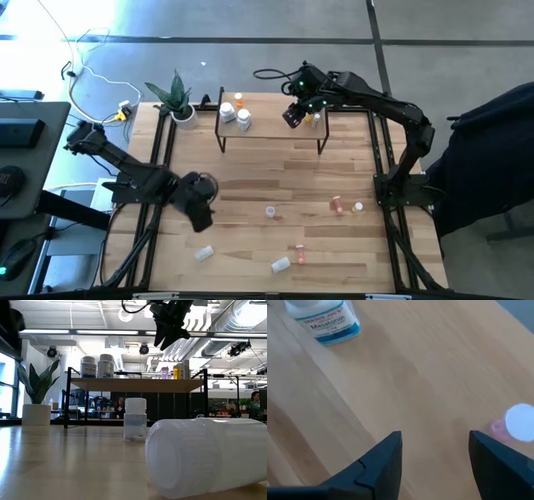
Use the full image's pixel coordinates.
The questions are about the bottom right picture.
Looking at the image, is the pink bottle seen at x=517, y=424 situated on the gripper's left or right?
right
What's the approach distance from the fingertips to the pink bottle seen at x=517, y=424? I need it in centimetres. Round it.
5
